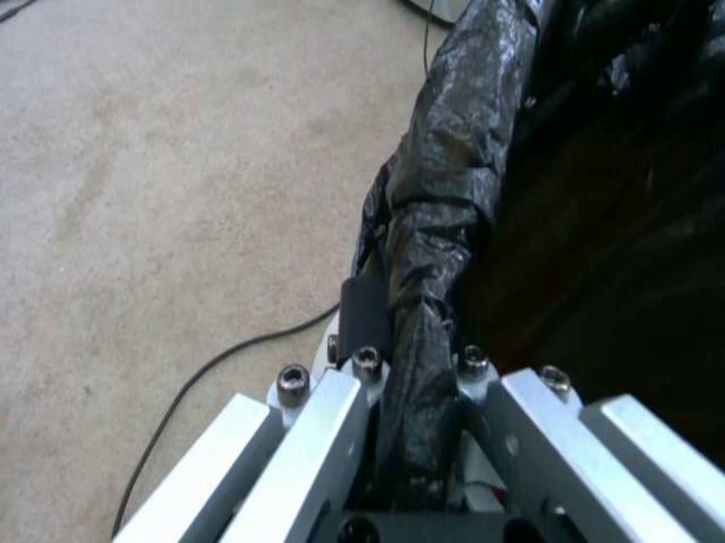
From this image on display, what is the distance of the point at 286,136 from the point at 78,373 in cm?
48.8

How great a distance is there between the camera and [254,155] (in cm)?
75.8

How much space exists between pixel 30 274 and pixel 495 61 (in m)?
0.736

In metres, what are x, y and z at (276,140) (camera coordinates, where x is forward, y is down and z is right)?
(0.787, -0.205, -0.177)

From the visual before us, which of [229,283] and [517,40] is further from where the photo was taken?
[229,283]

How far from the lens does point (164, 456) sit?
19.10 inches

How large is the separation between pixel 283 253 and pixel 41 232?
0.406 m

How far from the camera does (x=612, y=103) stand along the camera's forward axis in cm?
17.2

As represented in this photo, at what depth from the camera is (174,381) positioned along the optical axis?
0.531 m

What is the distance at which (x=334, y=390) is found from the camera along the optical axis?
0.092m

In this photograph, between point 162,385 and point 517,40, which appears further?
point 162,385

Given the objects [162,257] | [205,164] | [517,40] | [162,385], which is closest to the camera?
[517,40]

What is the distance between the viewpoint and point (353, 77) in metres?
0.918

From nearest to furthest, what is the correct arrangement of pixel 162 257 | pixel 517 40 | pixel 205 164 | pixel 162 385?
pixel 517 40 → pixel 162 385 → pixel 162 257 → pixel 205 164

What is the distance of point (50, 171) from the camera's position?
0.688 meters

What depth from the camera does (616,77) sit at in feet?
0.547

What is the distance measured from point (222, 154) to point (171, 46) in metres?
0.339

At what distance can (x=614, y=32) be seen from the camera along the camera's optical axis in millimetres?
155

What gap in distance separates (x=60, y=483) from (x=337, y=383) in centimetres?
54.8

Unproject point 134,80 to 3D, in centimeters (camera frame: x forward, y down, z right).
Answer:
(83.6, -32.1, -51.1)

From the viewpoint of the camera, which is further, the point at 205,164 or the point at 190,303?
the point at 205,164

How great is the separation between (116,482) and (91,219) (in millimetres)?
361

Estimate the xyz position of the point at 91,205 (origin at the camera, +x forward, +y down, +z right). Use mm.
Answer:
(661, -86, -482)
